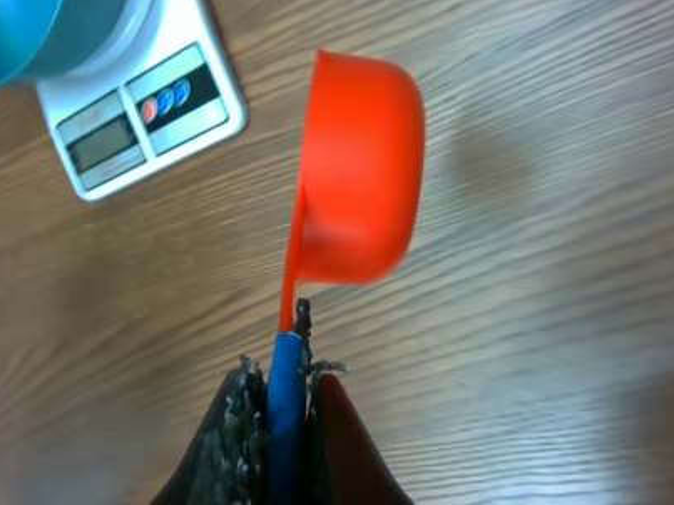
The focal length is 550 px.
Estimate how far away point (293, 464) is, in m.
0.072
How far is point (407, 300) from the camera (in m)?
0.326
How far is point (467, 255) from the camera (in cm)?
31.0
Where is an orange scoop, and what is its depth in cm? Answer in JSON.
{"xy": [362, 147], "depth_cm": 12.2}
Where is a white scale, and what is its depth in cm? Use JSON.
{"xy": [146, 106], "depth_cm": 37.1}
